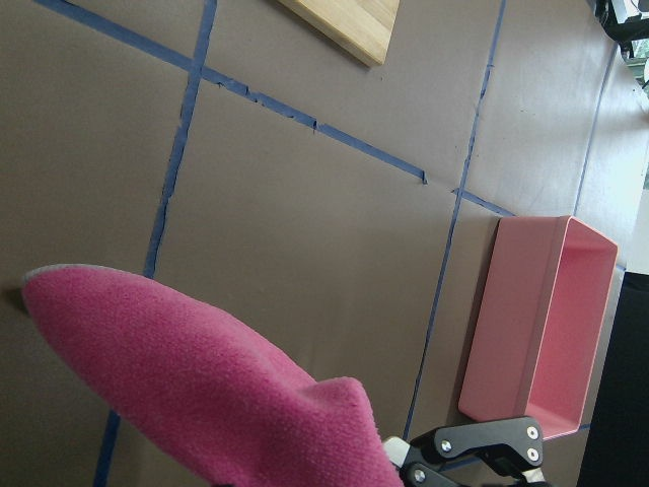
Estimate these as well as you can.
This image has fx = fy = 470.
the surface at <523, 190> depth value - 29.8 inches
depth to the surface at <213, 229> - 15.5 inches
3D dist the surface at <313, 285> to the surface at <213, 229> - 5.1 inches
